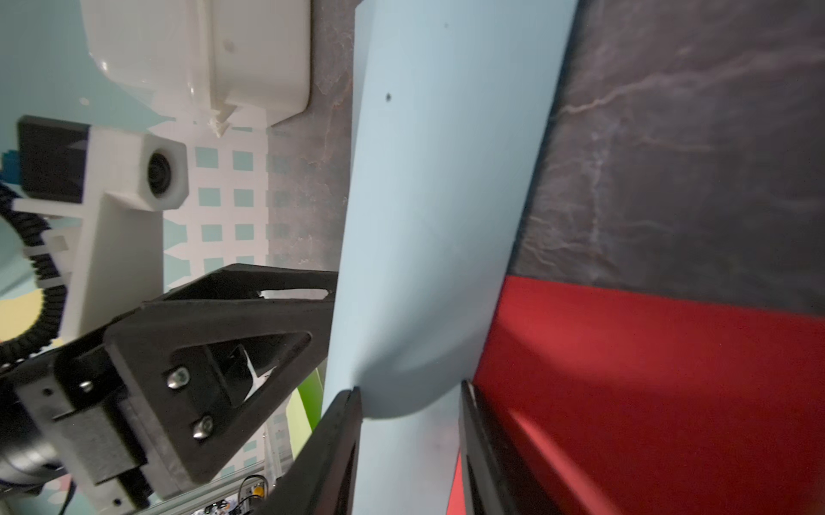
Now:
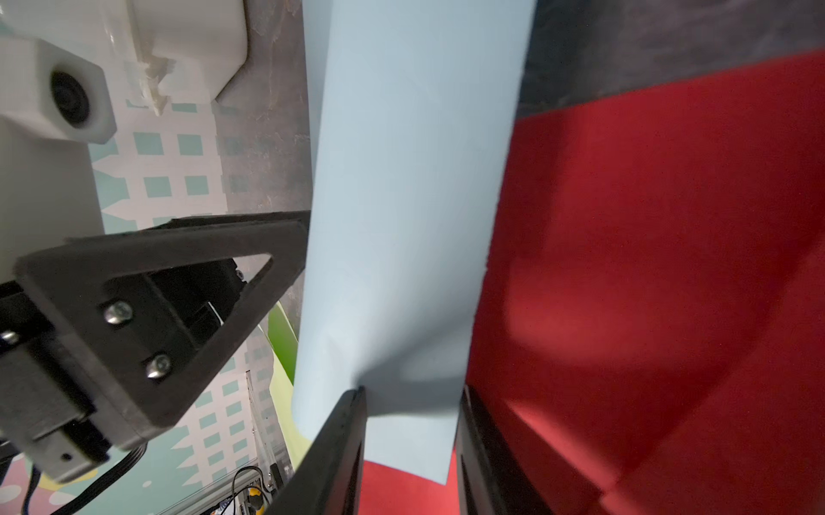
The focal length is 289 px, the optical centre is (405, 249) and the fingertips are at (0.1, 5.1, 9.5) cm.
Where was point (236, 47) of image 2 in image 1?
[298, 96]
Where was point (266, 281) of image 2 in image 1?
[303, 356]
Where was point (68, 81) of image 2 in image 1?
[160, 160]
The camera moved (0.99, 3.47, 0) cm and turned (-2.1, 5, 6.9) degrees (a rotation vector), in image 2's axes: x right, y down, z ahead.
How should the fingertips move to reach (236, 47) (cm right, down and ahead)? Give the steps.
In image 1: (298, 96)
Lens distortion: small
Corrected for the turn = (298, 96) rotated by (2.1, -5, -6.9) degrees = (246, 92)
Shift in y = 92 − 47 = 45 px
Pixels from centre = 92 − 249 = -157 px
Depth = (focal length × move down − pixels from centre × move ahead) / shift = (289 × 3.47 − (-157) × 0) / 45 = (1002.83 − 0) / 45 = 1002.83 / 45 = 22.3 cm
Right of the camera ≈ -13.1 cm
Down from the camera ≈ -14.6 cm
From the fingertips = (right, down, depth) − fingertips = (-13.1, -14.6, 22.3) − (0.1, 5.1, 9.5) = (-13.2, -19.7, 12.8) cm
Between the fingers? no
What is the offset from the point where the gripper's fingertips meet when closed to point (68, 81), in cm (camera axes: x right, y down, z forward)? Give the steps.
In image 1: (160, 160)
Lens distortion: small
Corrected for the turn = (160, 160) rotated by (2.1, -5, -6.9) degrees = (99, 175)
Shift in y = 175 − 81 = 94 px
Pixels from centre = 175 − 249 = -74 px
Depth = (focal length × move down − pixels from centre × move ahead) / shift = (289 × 3.47 − (-74) × 0) / 94 = (1002.83 − 0) / 94 = 1002.83 / 94 = 10.7 cm
Right of the camera ≈ -12.5 cm
Down from the camera ≈ -5.9 cm
From the fingertips = (right, down, depth) − fingertips = (-12.5, -5.9, 10.7) − (0.1, 5.1, 9.5) = (-12.6, -11.0, 1.2) cm
Between the fingers? no
